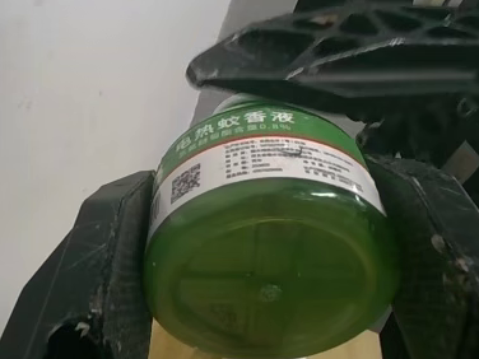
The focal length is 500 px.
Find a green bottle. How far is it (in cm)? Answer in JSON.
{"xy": [270, 257], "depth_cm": 7.5}
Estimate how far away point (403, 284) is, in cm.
7.9
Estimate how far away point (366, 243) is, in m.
0.07
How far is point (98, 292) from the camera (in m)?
0.06
